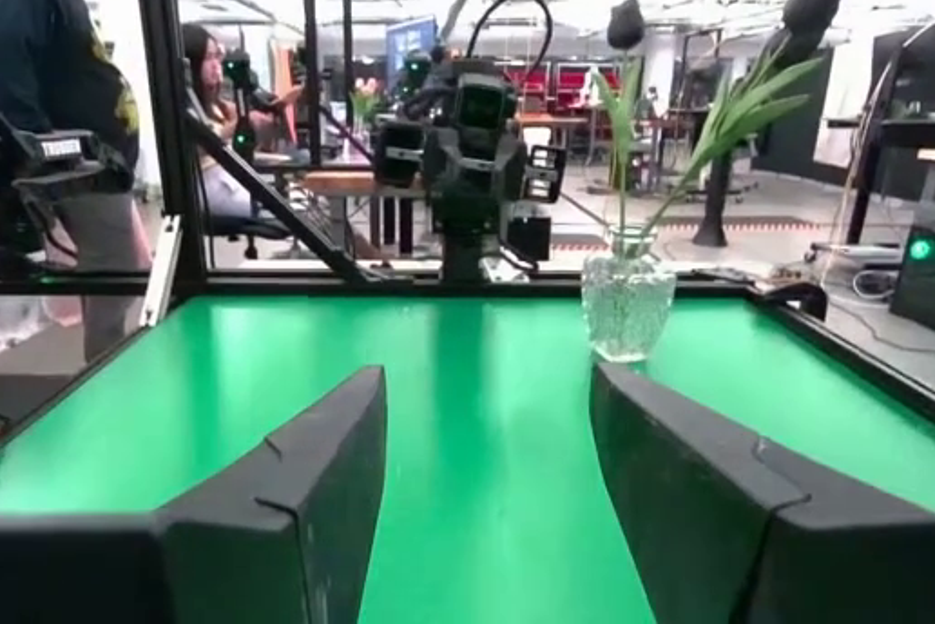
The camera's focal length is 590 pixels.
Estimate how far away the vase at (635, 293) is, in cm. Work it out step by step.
True size ≈ 8.5 cm
Edges: (582, 293), (673, 293)
Size in the image = 673 − 582 = 91 px
Depth = focal length × true size ÷ size in the image = 590 × 8.5 ÷ 91 = 55.1 cm
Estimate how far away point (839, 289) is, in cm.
356.9
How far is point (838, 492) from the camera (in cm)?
6.2
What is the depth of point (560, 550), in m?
0.34
